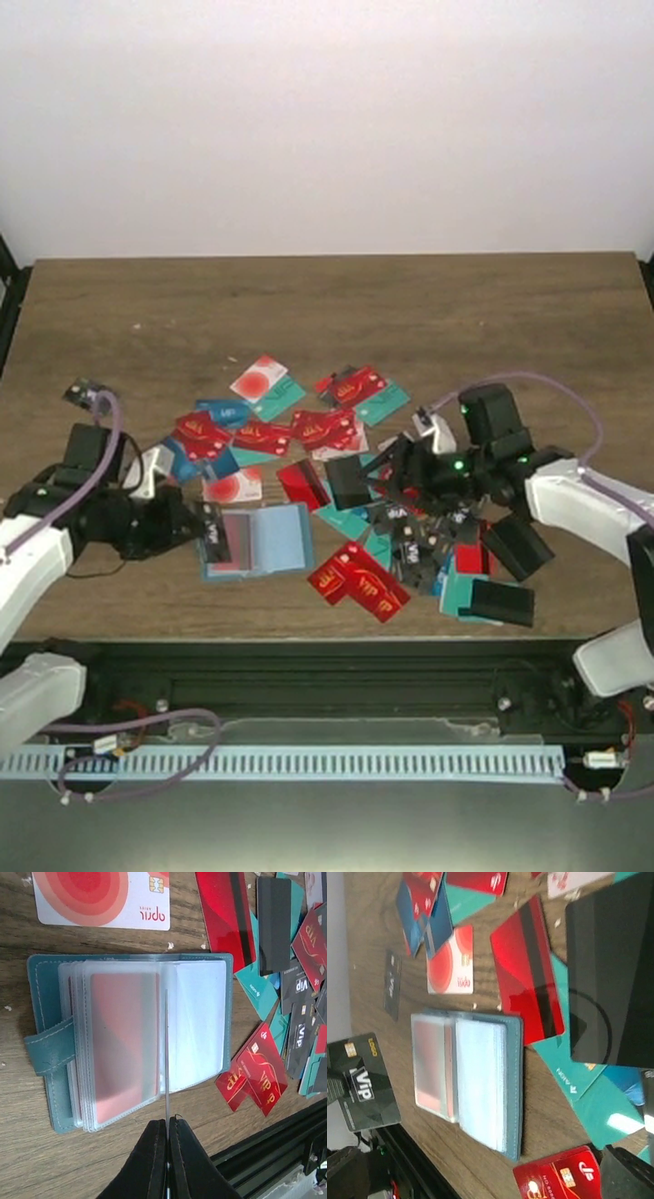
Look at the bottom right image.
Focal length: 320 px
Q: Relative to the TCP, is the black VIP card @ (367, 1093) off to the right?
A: no
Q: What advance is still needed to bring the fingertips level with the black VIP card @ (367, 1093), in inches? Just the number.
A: 6.8
